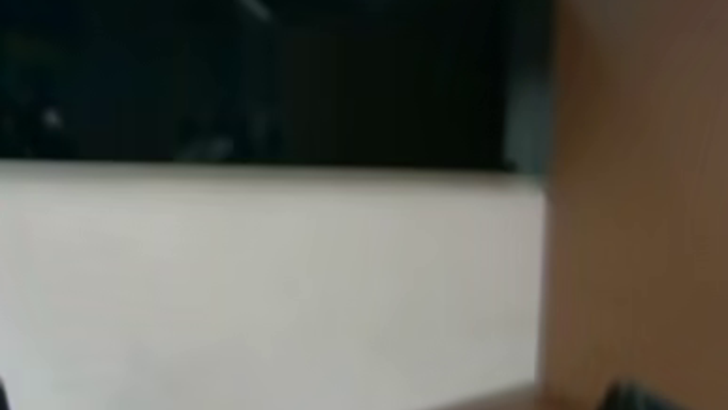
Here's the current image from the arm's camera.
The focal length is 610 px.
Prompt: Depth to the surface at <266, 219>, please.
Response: 76.4 cm

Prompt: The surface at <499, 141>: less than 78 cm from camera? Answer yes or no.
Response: no

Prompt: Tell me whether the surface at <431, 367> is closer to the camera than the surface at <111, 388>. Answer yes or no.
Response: no

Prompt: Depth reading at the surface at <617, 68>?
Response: 98.8 cm

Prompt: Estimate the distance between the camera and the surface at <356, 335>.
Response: 87.6 cm

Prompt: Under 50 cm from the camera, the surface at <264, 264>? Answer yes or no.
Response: no

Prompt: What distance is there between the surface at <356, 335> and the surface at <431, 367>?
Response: 17.7 cm

